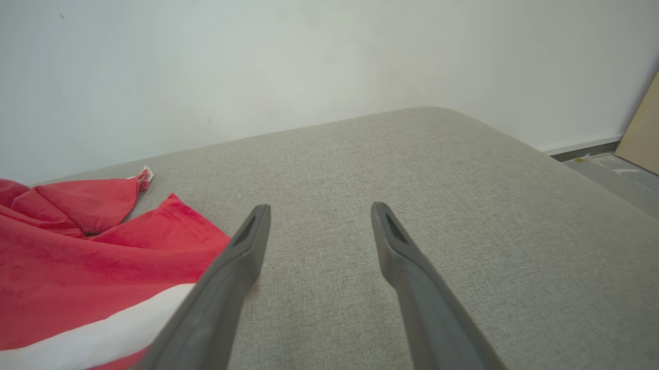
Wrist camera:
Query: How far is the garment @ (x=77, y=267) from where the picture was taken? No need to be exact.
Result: around 20 centimeters
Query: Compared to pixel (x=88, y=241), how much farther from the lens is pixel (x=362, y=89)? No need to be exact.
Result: around 39 centimeters
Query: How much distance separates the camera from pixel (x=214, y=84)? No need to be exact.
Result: around 54 centimeters
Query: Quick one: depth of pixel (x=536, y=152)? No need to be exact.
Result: around 30 centimeters
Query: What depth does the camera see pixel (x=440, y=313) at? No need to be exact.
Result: around 6 centimeters
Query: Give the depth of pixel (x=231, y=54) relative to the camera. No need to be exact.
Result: around 51 centimeters
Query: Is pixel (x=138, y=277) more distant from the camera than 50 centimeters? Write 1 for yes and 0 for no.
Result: 0
